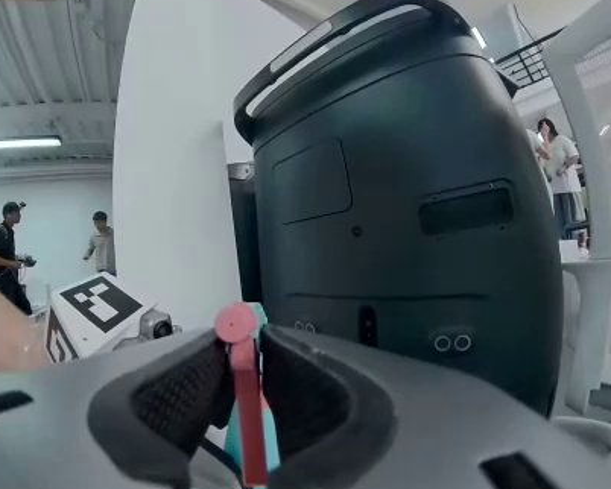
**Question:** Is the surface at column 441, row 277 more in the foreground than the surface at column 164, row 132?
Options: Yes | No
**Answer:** Yes

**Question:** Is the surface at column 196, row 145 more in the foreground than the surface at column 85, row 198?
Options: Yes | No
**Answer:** Yes

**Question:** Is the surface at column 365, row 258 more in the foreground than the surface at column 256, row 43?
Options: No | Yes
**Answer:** Yes

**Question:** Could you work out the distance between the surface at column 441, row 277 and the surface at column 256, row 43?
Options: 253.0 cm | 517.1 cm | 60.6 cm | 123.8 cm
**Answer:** 253.0 cm

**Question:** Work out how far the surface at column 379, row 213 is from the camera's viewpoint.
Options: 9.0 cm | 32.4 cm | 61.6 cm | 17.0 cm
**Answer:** 32.4 cm

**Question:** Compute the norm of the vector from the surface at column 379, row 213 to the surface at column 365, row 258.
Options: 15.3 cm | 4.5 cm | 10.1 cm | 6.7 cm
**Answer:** 6.7 cm

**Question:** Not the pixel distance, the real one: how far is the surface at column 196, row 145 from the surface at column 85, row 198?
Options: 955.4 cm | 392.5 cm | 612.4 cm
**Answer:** 392.5 cm

